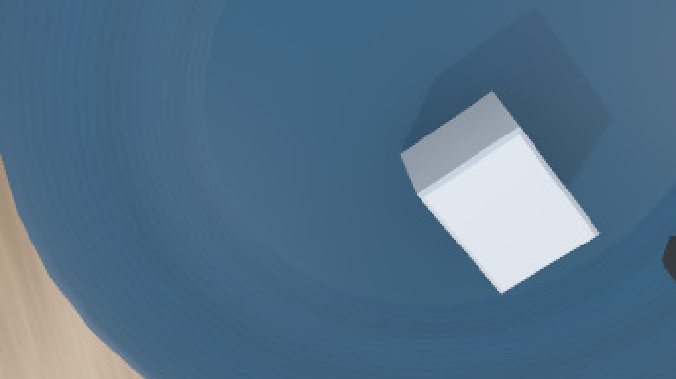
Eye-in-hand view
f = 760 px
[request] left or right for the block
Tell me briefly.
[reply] The answer is right.
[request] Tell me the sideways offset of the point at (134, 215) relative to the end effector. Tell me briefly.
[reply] 0.024 meters to the left, more or less.
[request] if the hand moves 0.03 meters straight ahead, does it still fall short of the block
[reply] yes
